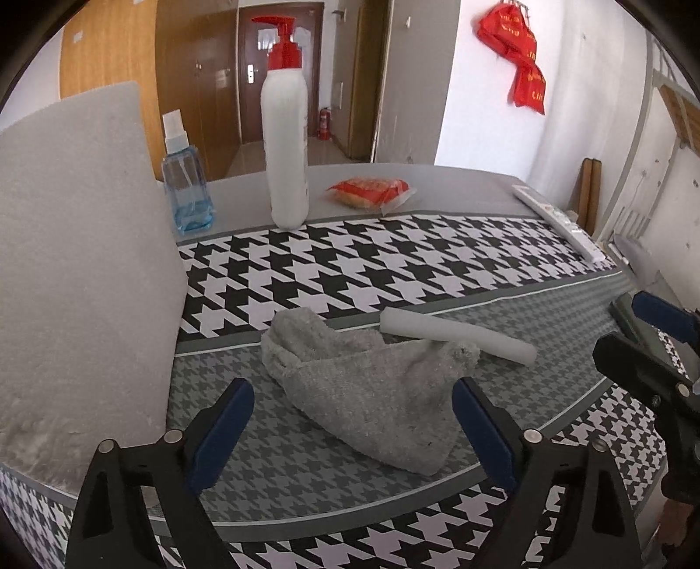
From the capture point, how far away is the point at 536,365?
156 millimetres

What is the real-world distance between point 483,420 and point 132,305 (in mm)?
160

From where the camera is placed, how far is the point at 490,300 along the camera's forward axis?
195mm

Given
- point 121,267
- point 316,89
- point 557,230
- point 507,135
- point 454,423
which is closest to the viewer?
point 121,267

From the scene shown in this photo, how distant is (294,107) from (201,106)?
186.3 cm

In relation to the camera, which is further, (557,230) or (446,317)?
(557,230)

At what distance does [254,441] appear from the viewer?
11.8 cm

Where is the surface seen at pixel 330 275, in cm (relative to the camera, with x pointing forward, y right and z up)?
(20.1, -1.6, 2.1)

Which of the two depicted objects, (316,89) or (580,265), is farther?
(316,89)

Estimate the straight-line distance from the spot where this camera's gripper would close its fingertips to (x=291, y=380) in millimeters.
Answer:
31

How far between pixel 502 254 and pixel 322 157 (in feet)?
8.944

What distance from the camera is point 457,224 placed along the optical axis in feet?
0.884

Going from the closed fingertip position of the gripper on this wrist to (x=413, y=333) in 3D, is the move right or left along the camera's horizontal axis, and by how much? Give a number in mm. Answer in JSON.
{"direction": "right", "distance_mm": 37}

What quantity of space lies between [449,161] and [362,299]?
1.289m

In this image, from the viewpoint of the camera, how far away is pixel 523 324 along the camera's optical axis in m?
0.179

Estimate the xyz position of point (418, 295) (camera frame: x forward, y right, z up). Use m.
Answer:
(0.194, 0.049, 0.007)

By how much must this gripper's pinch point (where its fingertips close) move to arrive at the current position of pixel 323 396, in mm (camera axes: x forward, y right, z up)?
(-19, -12, -5)

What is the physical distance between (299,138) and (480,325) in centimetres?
19.9

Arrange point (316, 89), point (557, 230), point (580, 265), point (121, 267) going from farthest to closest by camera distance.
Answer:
point (316, 89)
point (557, 230)
point (580, 265)
point (121, 267)

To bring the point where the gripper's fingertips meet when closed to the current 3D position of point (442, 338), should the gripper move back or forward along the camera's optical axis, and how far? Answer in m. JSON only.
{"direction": "forward", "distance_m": 0.026}

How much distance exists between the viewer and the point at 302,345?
14.4 centimetres

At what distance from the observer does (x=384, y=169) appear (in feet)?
1.184

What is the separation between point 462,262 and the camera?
224 millimetres

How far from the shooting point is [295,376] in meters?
0.114

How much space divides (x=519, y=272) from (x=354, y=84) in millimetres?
2606

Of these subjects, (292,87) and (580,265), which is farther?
(580,265)

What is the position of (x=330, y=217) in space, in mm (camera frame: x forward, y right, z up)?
(257, -22, 86)
